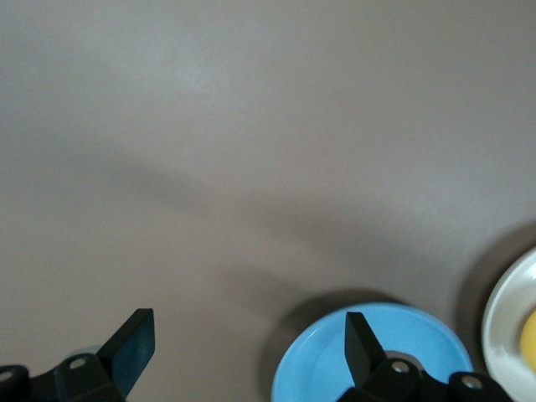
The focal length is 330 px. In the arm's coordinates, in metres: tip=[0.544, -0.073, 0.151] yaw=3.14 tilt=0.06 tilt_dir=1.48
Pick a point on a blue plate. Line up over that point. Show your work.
Blue plate: at (313, 373)
Going straight down, the gripper lands at: (260, 245)
Error right in the picture ≈ 0.051 m
Error up in the picture ≈ -0.139 m
Picture right, in the arm's axes = (cos(yaw), sin(yaw)) = (cos(3.14), sin(3.14)) = (-1.000, 0.002)
Picture up, in the arm's axes = (-sin(yaw), cos(yaw)) = (-0.002, -1.000)
Move = error right × picture right + error up × picture up = 0.051 × (-1.000, 0.002) + (-0.139) × (-0.002, -1.000) = (-0.051, 0.139) m
Goal = tip + move = (0.544, -0.073) + (-0.051, 0.139) = (0.493, 0.066) m
Distance to move = √((-0.051)² + 0.139²) = 0.148 m
Lined up to begin with (within 0.02 m)? 0.148 ≥ 0.02, so no
